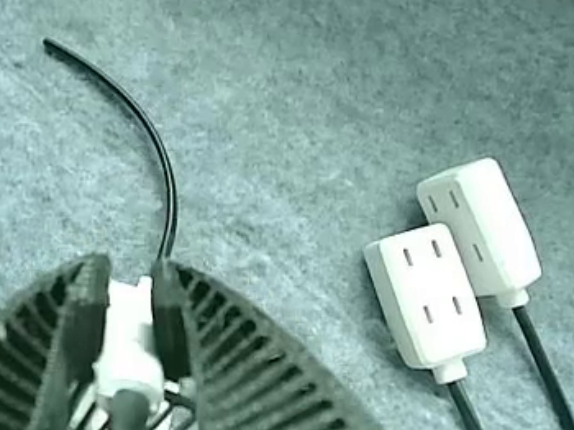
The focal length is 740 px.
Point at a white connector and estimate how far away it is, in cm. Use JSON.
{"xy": [428, 302], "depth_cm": 27.3}
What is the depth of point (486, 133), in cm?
32.5
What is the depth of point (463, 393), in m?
0.276
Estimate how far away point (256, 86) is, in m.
0.322
